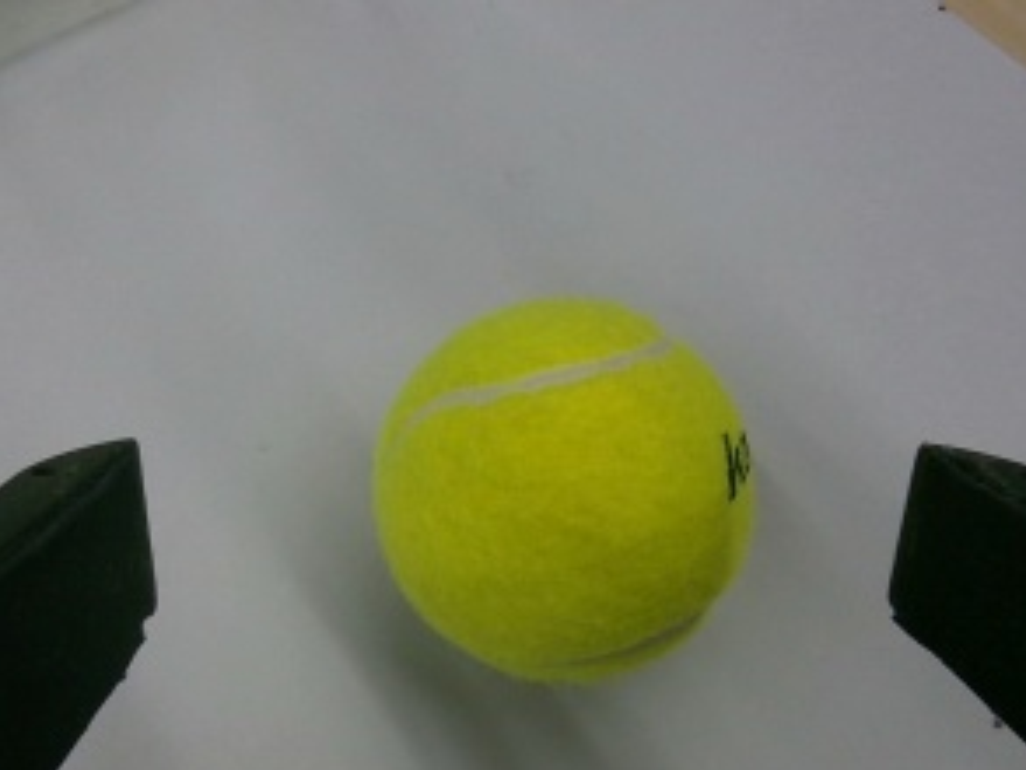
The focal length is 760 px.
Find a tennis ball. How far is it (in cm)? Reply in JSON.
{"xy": [565, 491], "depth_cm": 10.5}
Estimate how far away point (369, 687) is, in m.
0.155
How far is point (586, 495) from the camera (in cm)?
10.5
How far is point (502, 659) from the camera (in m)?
0.119
